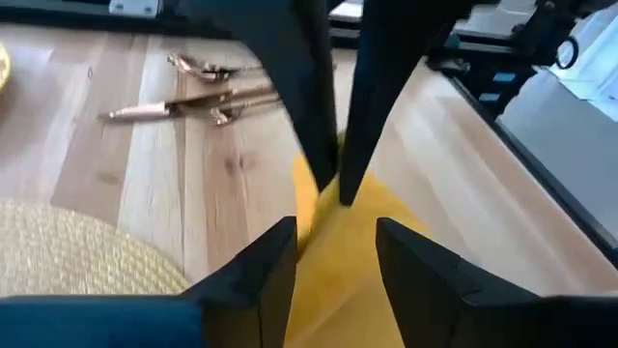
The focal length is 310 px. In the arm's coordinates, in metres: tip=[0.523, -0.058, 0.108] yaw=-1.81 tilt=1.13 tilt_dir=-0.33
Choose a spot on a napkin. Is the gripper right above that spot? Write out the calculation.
Napkin: at (348, 271)
Spot straight below the gripper: (297, 335)
Offset right in the image ≈ 0.035 m
Offset up in the image ≈ 0.043 m
Image right, in the arm's axes = (cos(yaw), sin(yaw)) = (cos(-1.81), sin(-1.81)) = (-0.237, -0.972)
Image up, in the arm's axes = (-sin(yaw), cos(yaw)) = (0.972, -0.237)
Move = offset right * image right + offset up * image up = 0.035 * (-0.237, -0.972) + 0.043 * (0.972, -0.237) = (0.034, -0.044) m
Target = tip + move = (0.523, -0.058) + (0.034, -0.044) = (0.557, -0.102) m
Distance to move = sqrt(0.034^2 + (-0.044)^2) = 0.056 m
Lined up (within 0.02 m)? 0.056 >= 0.02, so no
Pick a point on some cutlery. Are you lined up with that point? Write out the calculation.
Cutlery: at (208, 97)
Spot straight below the gripper: (297, 335)
Offset right in the image ≈ -0.100 m
Offset up in the image ≈ 0.215 m
Image right, in the arm's axes = (cos(yaw), sin(yaw)) = (cos(-1.81), sin(-1.81)) = (-0.237, -0.972)
Image up, in the arm's axes = (-sin(yaw), cos(yaw)) = (0.972, -0.237)
Move = offset right * image right + offset up * image up = -0.100 * (-0.237, -0.972) + 0.215 * (0.972, -0.237) = (0.233, 0.046) m
Target = tip + move = (0.523, -0.058) + (0.233, 0.046) = (0.756, -0.012) m
Distance to move = sqrt(0.233^2 + 0.046^2) = 0.237 m
Lined up (within 0.02 m)? 0.237 >= 0.02, so no
